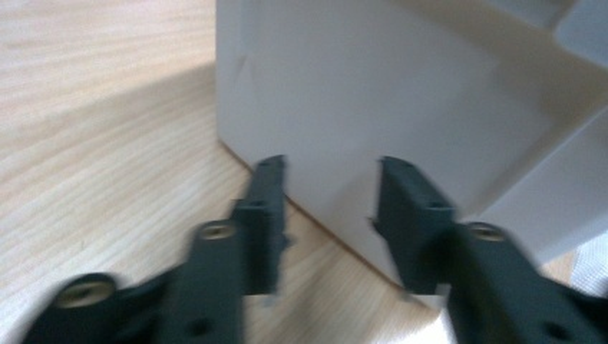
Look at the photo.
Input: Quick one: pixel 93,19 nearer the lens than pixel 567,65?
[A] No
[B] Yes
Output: [A] No
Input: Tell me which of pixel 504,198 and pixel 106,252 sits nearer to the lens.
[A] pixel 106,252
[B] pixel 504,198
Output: [B] pixel 504,198
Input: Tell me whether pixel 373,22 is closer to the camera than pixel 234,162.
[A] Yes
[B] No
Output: [A] Yes
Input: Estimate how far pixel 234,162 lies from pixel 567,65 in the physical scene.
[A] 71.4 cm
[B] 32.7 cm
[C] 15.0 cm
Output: [C] 15.0 cm
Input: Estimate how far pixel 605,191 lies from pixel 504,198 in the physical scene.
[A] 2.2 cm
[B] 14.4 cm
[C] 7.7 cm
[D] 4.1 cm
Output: [A] 2.2 cm
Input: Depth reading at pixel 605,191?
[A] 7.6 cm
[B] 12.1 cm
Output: [A] 7.6 cm
